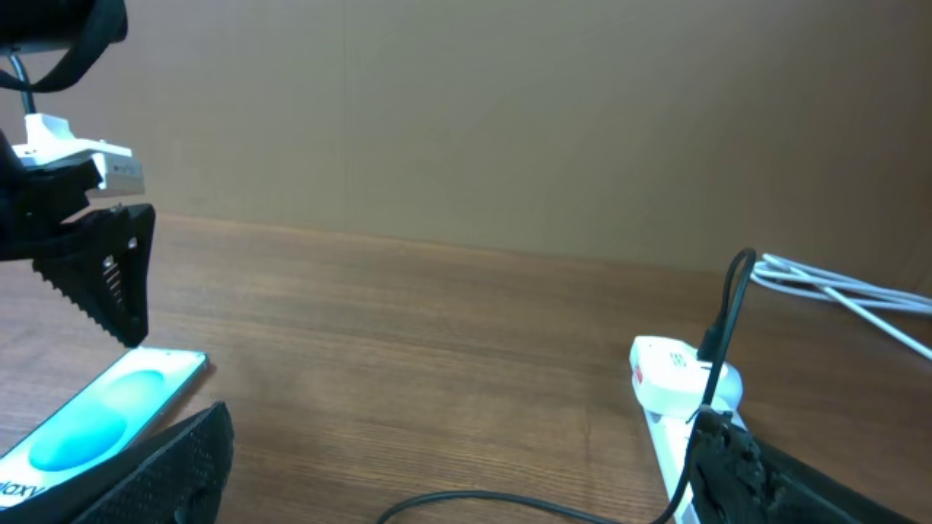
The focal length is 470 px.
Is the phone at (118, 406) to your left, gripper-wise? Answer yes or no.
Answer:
Yes
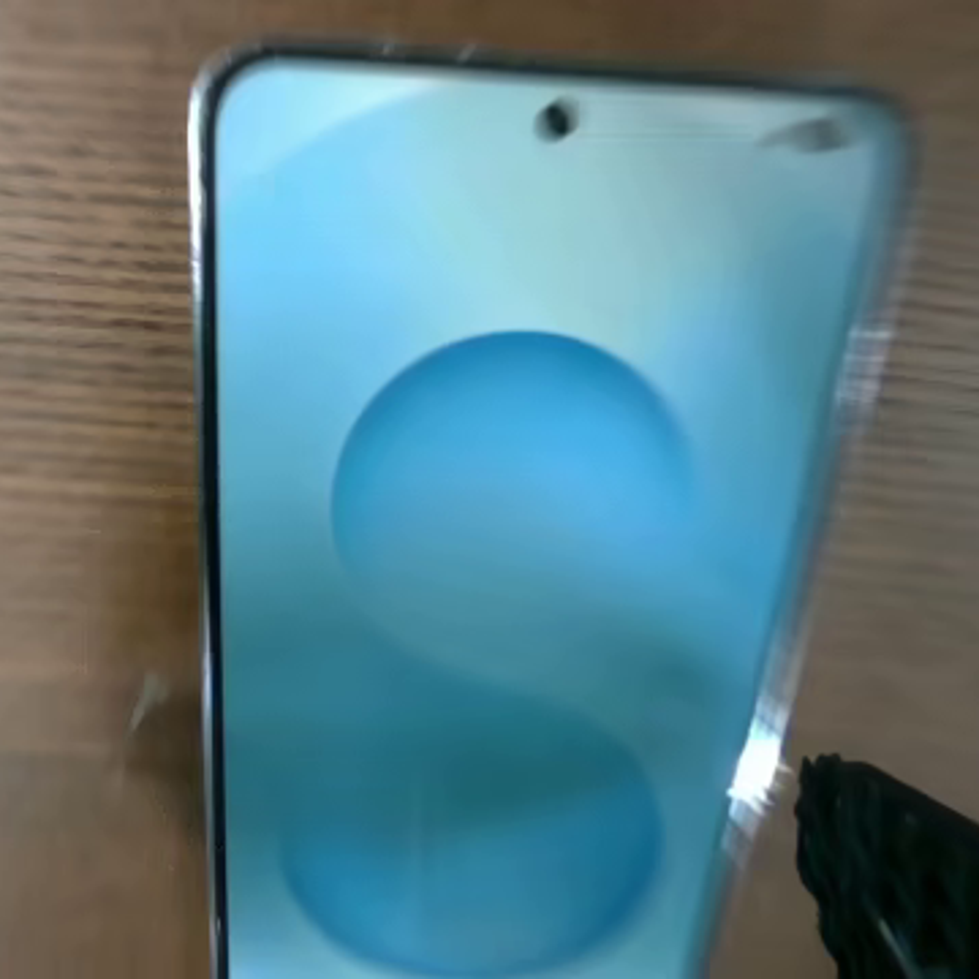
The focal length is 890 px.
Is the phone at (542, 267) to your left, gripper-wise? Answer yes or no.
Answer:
No
